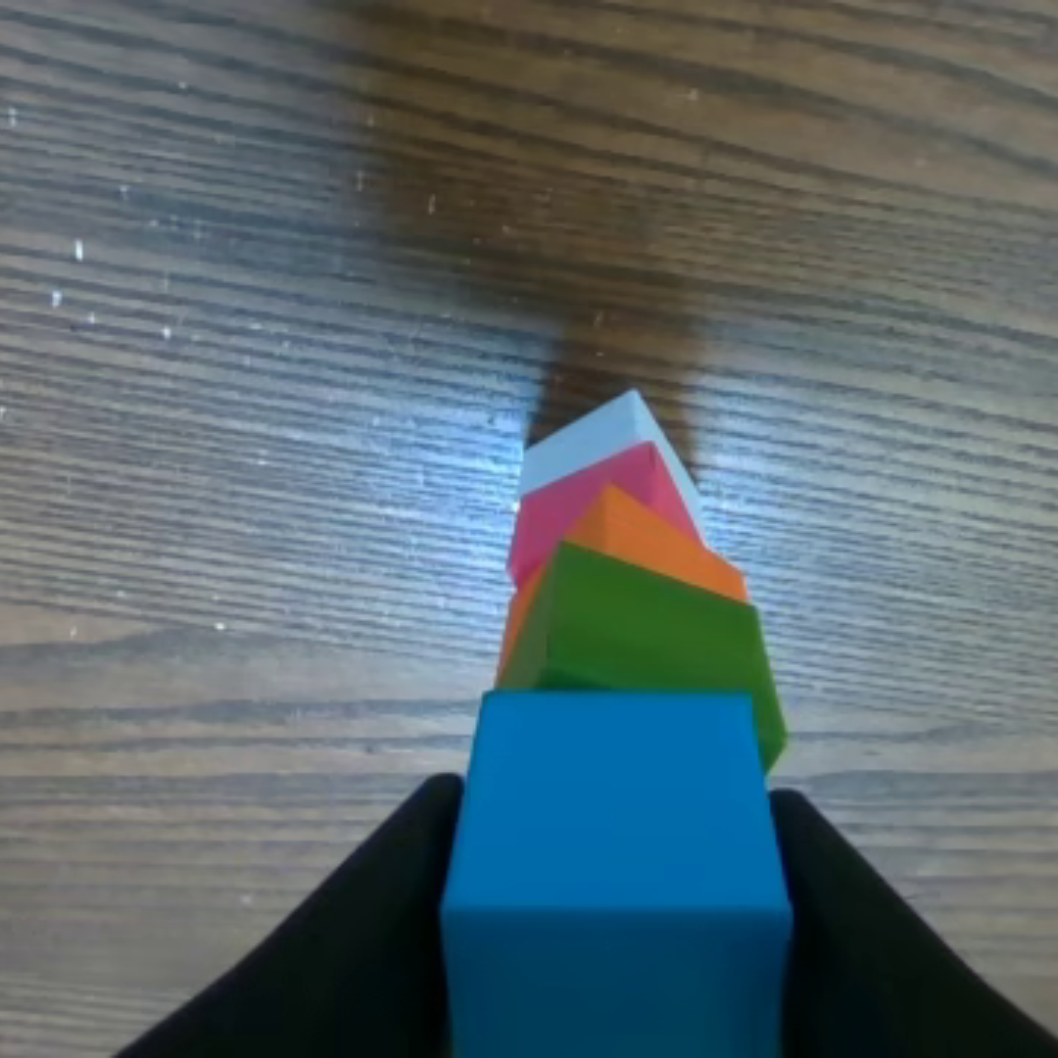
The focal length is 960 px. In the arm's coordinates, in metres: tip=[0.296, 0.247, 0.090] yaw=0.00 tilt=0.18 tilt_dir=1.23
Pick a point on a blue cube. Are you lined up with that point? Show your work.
Blue cube: pixel (618, 862)
Where the gripper would land: (616, 823)
Offset right in the picture ≈ 0.000 m
Offset up in the picture ≈ 0.008 m (measured in the arm's xy plane; from this camera angle, the point appears below the landing spot)
Picture right, in the arm's axes = (cos(yaw), sin(yaw)) = (cos(0.00), sin(0.00)) = (1.000, 0.000)
Picture up, in the arm's axes = (-sin(yaw), cos(yaw)) = (0.000, 1.000)
Move = offset right × picture right + offset up × picture up = 0.000 × (1.000, 0.000) + 0.008 × (0.000, 1.000) = (0.000, 0.008) m
Goal = tip + move = (0.296, 0.247) + (0.000, 0.008) = (0.296, 0.255) m
Length of the move = √(0.000² + 0.008²) = 0.008 m
Lined up (within 0.02 m)? 0.008 < 0.02, so yes
